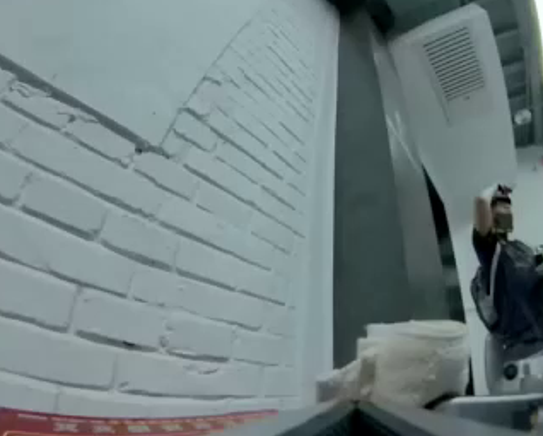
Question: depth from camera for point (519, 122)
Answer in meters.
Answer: It's about 1.974 m away.

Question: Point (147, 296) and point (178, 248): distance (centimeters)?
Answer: Approximately 9.2 cm.

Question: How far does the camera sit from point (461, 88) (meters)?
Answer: Approximately 1.684 m.

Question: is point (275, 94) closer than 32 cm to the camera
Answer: No

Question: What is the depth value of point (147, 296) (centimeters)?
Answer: About 36.4 cm.

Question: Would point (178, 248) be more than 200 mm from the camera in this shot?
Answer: Yes

